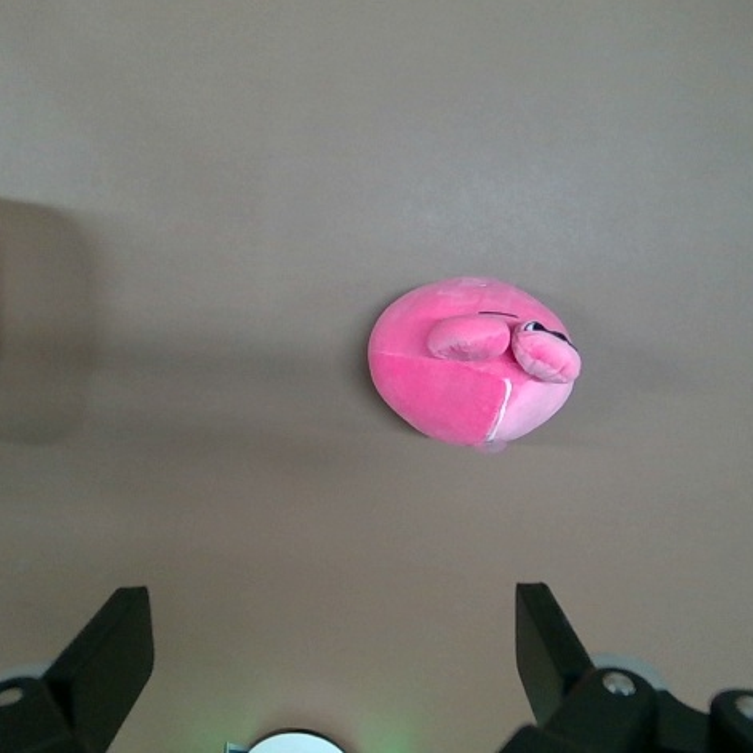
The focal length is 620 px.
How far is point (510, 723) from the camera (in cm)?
70.8
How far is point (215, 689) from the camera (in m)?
0.714
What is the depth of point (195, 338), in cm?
64.7
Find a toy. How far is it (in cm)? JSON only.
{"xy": [472, 360], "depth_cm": 47.3}
